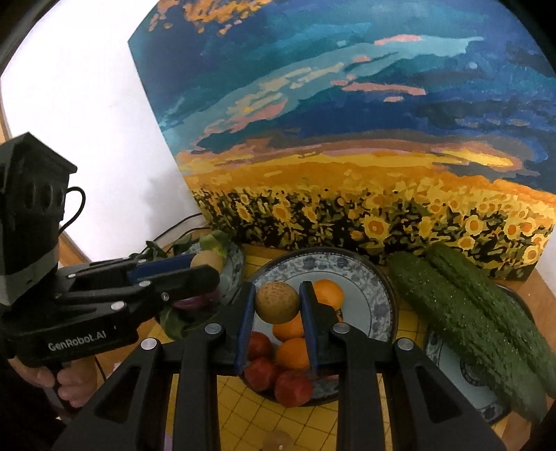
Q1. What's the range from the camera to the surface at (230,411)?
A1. The surface at (230,411) sits about 155mm away.

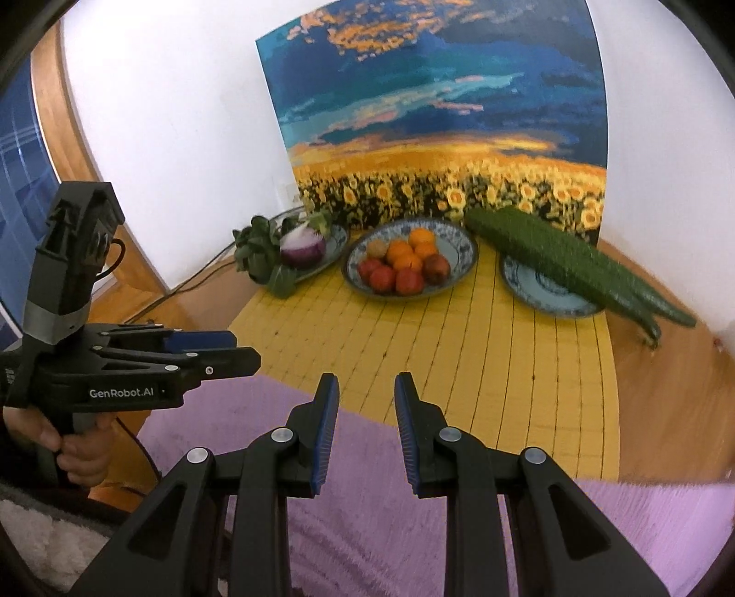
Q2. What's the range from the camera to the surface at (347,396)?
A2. The surface at (347,396) sits about 249mm away.

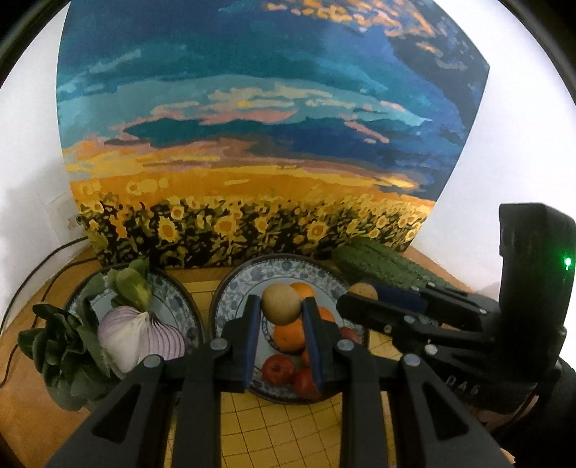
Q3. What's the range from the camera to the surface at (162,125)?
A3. The surface at (162,125) sits about 139mm away.

